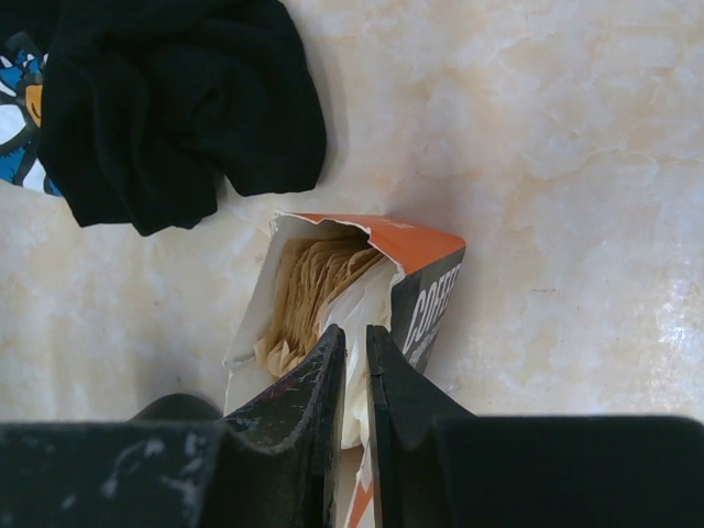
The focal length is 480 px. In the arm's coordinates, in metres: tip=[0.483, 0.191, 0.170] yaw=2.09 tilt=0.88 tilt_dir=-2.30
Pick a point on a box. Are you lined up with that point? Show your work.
Box: at (422, 297)
Going straight down, the gripper lands at: (442, 292)
Gap right in the picture ~ 0.010 m, after correcting for the viewing angle (in raw pixels, the point is left of the landing spot)
Gap up in the picture ~ 0.007 m
Picture right, in the arm's axes = (cos(yaw), sin(yaw)) = (cos(2.09), sin(2.09)) = (-0.496, 0.868)
Picture up, in the arm's axes = (-sin(yaw), cos(yaw)) = (-0.868, -0.496)
Move = gap right * picture right + gap up * picture up = 0.010 * (-0.496, 0.868) + 0.007 * (-0.868, -0.496) = (-0.011, 0.005) m
Target = tip + move = (0.483, 0.191) + (-0.011, 0.005) = (0.472, 0.196) m
Length of the move = sqrt((-0.011)**2 + 0.005**2) = 0.012 m
Lined up (within 0.02 m)? 0.012 < 0.02, so yes
